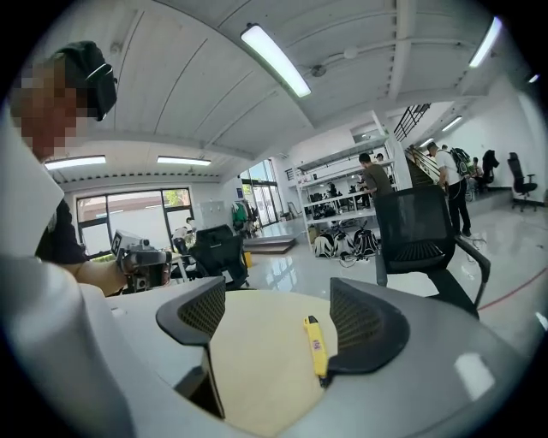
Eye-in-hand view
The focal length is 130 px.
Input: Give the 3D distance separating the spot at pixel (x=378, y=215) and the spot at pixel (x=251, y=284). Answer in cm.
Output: Around 195cm, point to point.
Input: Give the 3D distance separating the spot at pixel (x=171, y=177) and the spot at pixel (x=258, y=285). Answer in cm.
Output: Around 388cm, point to point.
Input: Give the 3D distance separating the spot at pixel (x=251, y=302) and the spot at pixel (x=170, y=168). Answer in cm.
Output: Around 401cm, point to point.
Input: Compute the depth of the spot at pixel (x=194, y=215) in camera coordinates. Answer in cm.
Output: Somewhere near 386cm.
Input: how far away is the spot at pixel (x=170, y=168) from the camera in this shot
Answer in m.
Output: Its depth is about 2.85m.
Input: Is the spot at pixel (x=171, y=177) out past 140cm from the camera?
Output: yep
